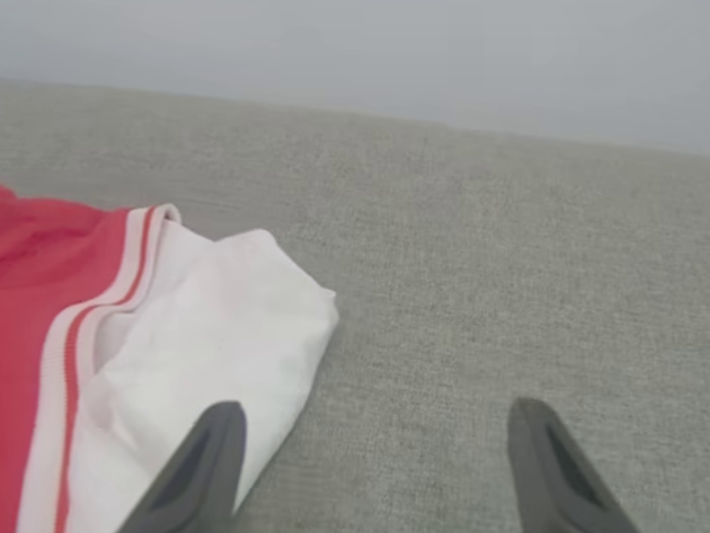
I'd like the distance from the camera to the spot at pixel (146, 398). No need to be exact. Say it as you would aloud.
sixteen centimetres
How far is it from the spot at pixel (141, 532) over to the spot at pixel (702, 444)? No need to be exact. Say it as you would aloud.
eighteen centimetres
What depth would a depth sensor at the camera report for the spot at pixel (267, 289)? No need to be exact. Say it as you would aloud.
twenty centimetres
What distance is the spot at pixel (260, 426) from the camera at? No need to be exact. Say it as you would aloud.
seventeen centimetres
How far into the scene is the spot at pixel (315, 426), counting from the camera? No need to be exact. Say it as you would aloud.
nineteen centimetres
Depth of the spot at pixel (702, 444) from the viewer? No need to be exact. Say it as you would aloud.
nineteen centimetres
Estimate, in the real 3D scene, the distance from the spot at pixel (146, 398) to the spot at pixel (260, 426). No need to be exact. Say it as you would aloud.
three centimetres
Which sits further from the lens, the spot at pixel (399, 134) or the spot at pixel (141, 532)?
the spot at pixel (399, 134)
